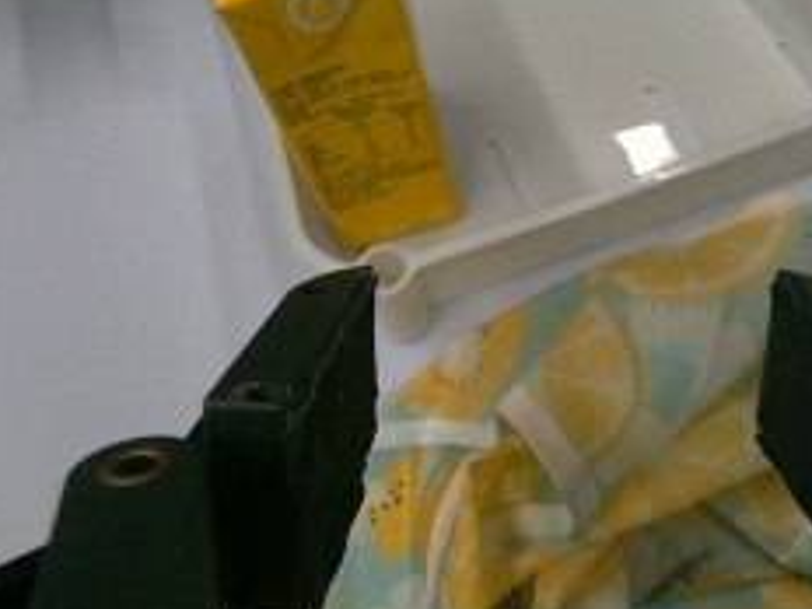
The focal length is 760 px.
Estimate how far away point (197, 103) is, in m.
0.30
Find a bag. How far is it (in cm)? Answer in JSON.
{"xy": [631, 372], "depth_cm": 16.3}
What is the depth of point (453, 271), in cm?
22.4
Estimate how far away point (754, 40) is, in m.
0.29
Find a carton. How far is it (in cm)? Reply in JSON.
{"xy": [327, 57], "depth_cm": 19.1}
